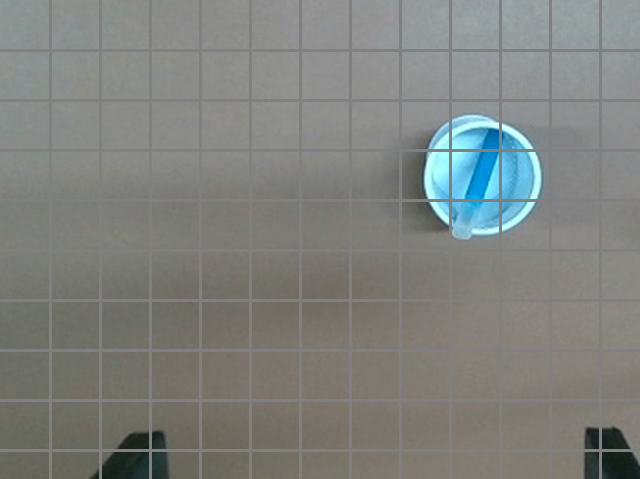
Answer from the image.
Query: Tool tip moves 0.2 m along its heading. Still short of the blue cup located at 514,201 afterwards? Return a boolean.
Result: True
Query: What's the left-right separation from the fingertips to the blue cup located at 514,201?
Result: 0.089 m to the right
